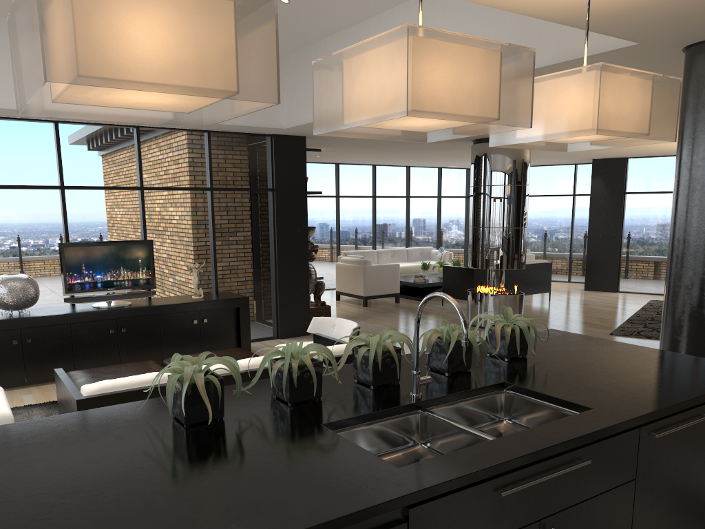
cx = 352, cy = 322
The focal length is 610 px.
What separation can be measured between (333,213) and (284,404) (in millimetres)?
11398

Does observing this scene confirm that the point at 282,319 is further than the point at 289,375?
Yes

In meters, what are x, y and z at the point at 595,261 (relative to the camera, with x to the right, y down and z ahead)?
(5.13, -1.29, 12.81)

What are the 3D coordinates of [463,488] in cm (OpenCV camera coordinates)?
(30, 45, 166)

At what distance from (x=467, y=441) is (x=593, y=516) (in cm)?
48

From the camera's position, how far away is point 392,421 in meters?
2.21

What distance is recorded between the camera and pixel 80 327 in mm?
6398

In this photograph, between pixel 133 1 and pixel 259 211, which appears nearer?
pixel 133 1

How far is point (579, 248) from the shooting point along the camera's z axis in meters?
14.2

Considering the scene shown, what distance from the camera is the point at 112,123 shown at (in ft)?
22.5

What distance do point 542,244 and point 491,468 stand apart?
1383cm

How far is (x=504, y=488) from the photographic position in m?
1.74

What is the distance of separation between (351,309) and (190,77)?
945 cm

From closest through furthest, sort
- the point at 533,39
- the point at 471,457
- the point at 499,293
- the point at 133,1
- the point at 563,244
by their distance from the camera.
the point at 133,1 → the point at 471,457 → the point at 533,39 → the point at 499,293 → the point at 563,244

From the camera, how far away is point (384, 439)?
2201 millimetres

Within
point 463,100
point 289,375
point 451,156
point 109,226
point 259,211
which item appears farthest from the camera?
point 451,156

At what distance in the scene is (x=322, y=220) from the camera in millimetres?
13198

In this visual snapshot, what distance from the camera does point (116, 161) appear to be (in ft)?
23.0

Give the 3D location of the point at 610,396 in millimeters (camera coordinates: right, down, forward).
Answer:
(982, 280, 2314)

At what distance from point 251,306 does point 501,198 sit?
3.80 metres

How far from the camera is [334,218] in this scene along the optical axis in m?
13.4

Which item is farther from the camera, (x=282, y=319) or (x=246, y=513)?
(x=282, y=319)

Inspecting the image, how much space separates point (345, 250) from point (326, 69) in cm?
1157
